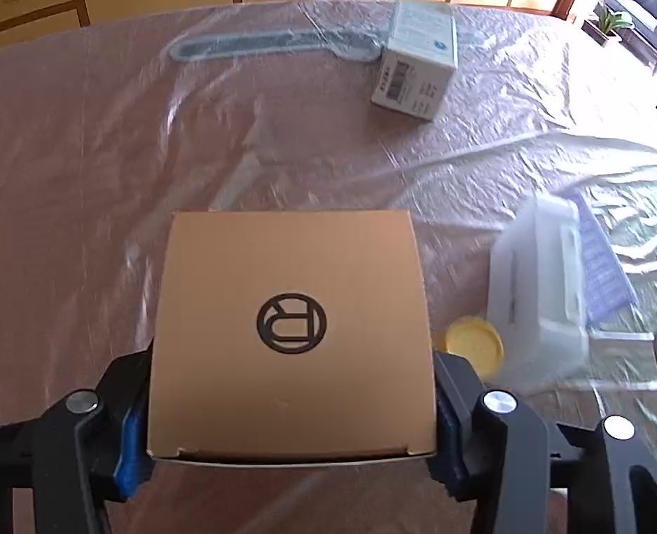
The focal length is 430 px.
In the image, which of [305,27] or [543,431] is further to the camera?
[305,27]

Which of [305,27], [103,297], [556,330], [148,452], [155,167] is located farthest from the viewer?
[305,27]

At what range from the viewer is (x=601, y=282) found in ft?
0.593

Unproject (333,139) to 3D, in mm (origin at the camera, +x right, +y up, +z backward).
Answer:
(3, 74, -242)

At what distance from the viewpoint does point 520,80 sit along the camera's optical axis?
31.3 centimetres

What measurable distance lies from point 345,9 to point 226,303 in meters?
0.338

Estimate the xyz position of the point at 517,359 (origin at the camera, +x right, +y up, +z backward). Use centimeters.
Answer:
(7.7, -3.9, -16.1)

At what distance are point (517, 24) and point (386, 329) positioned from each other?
1.436 ft

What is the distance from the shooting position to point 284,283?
0.266ft

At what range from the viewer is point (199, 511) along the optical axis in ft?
0.458

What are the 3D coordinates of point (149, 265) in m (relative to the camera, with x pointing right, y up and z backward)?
(-0.082, 0.000, -0.186)

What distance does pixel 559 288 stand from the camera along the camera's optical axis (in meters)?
0.152

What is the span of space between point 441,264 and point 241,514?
0.483 feet

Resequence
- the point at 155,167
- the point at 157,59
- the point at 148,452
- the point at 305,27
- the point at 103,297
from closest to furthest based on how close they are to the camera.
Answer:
1. the point at 148,452
2. the point at 103,297
3. the point at 155,167
4. the point at 157,59
5. the point at 305,27

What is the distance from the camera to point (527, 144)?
271 mm

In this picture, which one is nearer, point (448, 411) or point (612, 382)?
point (448, 411)

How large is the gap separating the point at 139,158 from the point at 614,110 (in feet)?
1.338

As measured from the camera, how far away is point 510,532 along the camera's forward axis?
0.051 meters

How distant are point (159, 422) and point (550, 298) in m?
0.140

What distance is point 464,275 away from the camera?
0.211 metres

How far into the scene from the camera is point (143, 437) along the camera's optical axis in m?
0.075

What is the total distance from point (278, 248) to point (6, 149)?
0.228 metres
